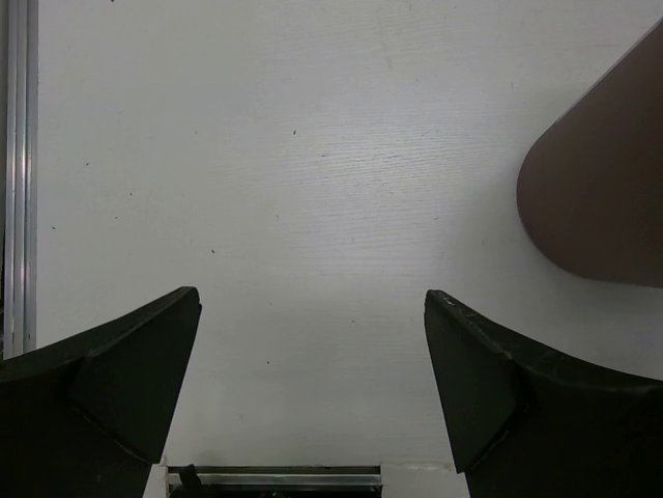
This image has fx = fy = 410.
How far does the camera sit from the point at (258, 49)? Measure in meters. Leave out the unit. 0.41
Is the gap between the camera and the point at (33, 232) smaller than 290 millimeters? nope
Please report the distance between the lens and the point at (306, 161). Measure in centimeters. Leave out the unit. 40
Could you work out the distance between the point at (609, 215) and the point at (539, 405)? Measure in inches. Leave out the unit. 9
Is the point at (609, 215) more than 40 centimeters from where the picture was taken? nope
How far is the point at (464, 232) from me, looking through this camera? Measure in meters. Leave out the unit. 0.38
